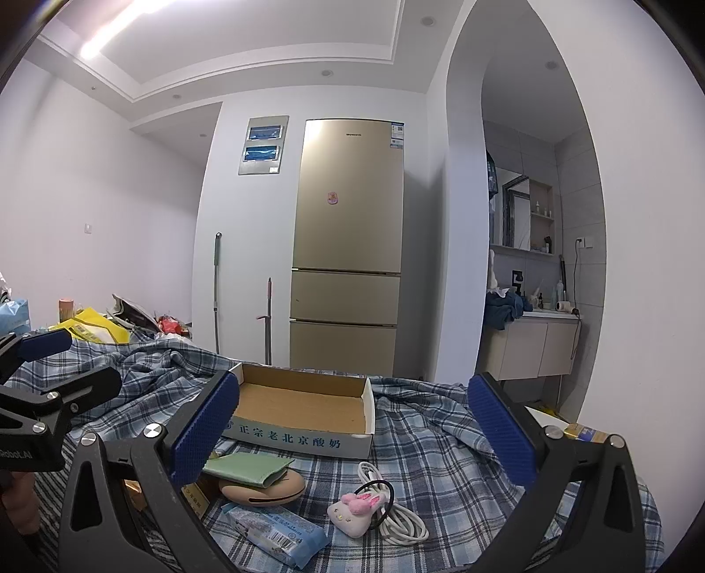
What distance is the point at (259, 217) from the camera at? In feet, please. 5.8 ft
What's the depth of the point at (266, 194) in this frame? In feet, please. 5.8 ft
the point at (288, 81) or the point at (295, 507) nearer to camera the point at (295, 507)
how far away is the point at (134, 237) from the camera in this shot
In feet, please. 7.4 ft
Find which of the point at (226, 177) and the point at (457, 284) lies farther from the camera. the point at (226, 177)
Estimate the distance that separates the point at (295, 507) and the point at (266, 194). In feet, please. 6.2 ft
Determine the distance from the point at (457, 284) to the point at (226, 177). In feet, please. 5.8 ft
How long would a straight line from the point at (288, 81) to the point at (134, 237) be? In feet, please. 7.5 ft
